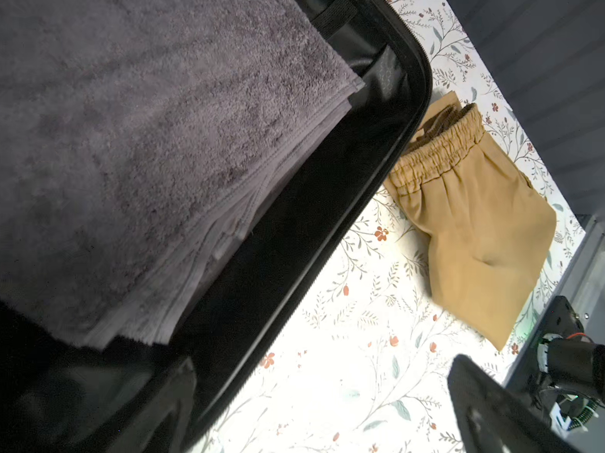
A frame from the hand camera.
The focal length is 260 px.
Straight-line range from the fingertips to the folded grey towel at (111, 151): 19cm.
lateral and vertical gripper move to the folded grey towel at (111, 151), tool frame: Left 14cm, up 5cm.
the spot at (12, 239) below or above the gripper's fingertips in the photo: Above.
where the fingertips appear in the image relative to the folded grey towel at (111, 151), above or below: Below.
